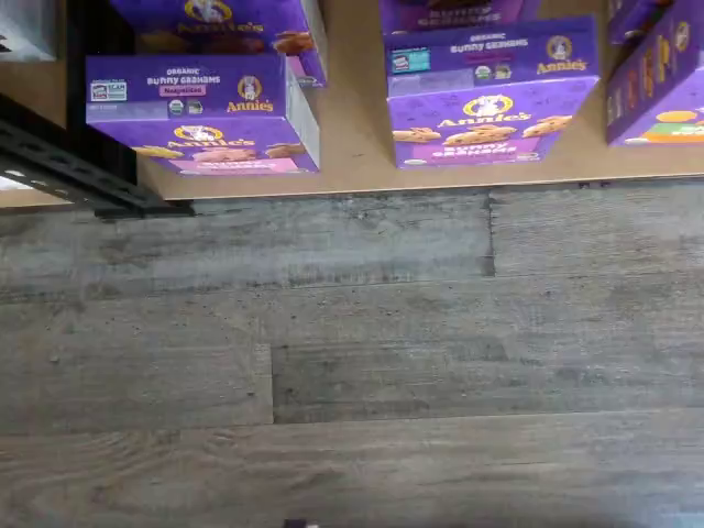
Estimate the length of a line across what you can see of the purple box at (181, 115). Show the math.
Physical size: about 17.9 cm
Opposite edges: (87, 116), (311, 114)
Size in the image = sqrt((311 - 87)^2 + (116 - 114)^2) = 224 px
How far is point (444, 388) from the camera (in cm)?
68.5
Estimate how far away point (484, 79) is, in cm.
43.9
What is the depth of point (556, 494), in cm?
66.6
